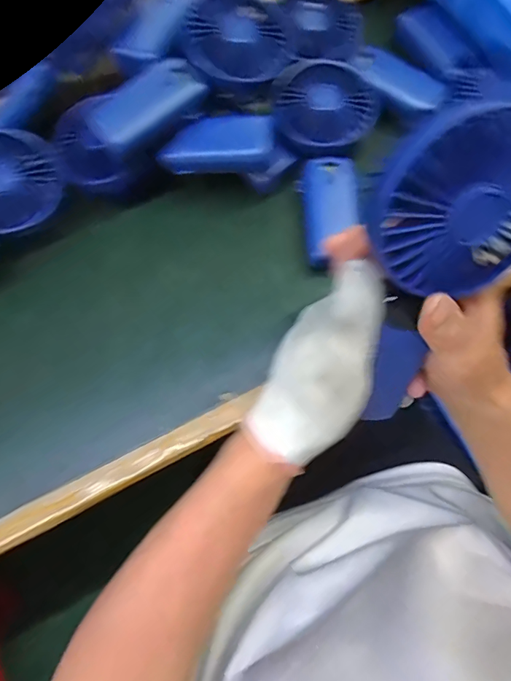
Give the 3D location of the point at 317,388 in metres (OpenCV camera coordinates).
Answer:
(0.033, 0.025, 0.229)

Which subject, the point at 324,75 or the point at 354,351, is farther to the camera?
the point at 324,75

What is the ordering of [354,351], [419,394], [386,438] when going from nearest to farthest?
[354,351] → [419,394] → [386,438]

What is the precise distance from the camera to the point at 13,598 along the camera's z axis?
0.95 m

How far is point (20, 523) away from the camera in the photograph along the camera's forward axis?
1.059 ft

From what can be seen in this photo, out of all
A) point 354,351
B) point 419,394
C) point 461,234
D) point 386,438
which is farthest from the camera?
point 386,438

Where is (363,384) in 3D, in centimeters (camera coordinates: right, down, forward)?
(5.7, 2.3, 22.8)

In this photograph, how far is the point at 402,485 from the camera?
42.4 cm

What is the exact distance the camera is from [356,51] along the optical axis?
390mm

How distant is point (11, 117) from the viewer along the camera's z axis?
1.188 feet

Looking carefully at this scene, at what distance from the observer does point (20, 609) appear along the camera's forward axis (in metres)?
0.95

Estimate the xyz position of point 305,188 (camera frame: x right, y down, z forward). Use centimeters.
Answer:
(4.3, -13.1, 37.0)

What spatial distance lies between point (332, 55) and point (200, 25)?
123mm

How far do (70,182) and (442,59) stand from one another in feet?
1.16

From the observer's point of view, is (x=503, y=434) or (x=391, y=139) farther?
(x=391, y=139)

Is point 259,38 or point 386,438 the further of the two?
point 386,438

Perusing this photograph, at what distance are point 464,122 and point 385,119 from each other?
259 millimetres

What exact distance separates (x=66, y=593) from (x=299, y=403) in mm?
1087

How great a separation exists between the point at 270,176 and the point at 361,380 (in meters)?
0.22

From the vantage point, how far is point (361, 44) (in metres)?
0.39

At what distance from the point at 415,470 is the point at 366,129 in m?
0.33

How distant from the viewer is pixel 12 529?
320mm

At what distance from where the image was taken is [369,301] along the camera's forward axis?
220mm
